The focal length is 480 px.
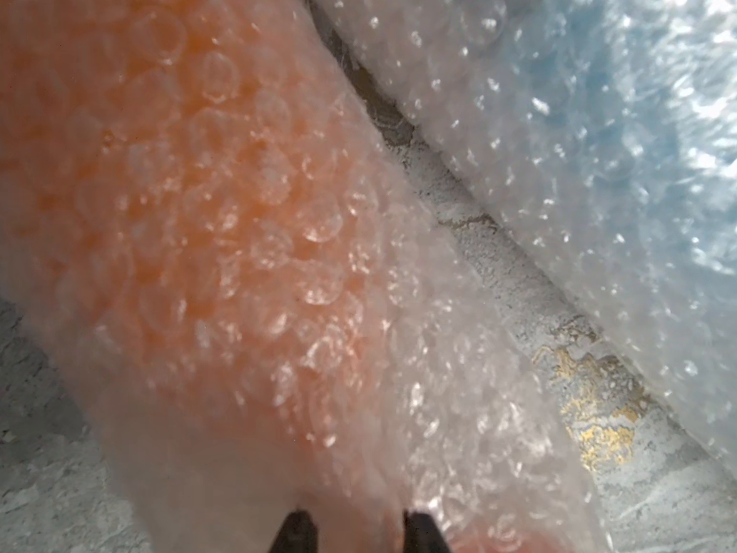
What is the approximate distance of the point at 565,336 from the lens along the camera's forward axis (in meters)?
0.169

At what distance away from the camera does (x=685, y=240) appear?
4.08 inches

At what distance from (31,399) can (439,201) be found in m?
0.150

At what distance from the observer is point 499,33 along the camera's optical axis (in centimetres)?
9.8

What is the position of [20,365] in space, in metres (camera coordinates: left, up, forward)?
(0.116, -0.028, 0.158)

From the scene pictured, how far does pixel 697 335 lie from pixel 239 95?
117 millimetres

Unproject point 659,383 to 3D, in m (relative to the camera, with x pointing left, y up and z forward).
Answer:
(-0.082, -0.028, 0.136)

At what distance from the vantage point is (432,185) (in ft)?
0.548

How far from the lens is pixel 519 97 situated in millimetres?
104

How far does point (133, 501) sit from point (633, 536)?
0.172 meters

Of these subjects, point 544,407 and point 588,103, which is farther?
point 544,407

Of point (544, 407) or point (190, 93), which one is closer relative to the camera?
point (190, 93)

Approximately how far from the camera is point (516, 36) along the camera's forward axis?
97 mm

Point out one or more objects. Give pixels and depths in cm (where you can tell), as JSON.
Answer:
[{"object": "blurred orange goblet", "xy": [103, 91]}, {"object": "orange roll", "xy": [260, 255], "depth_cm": 9.9}]

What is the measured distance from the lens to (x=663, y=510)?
0.558 feet

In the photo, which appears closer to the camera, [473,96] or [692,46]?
[692,46]

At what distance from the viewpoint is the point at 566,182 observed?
4.36 inches

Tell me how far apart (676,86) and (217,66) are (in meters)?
0.088
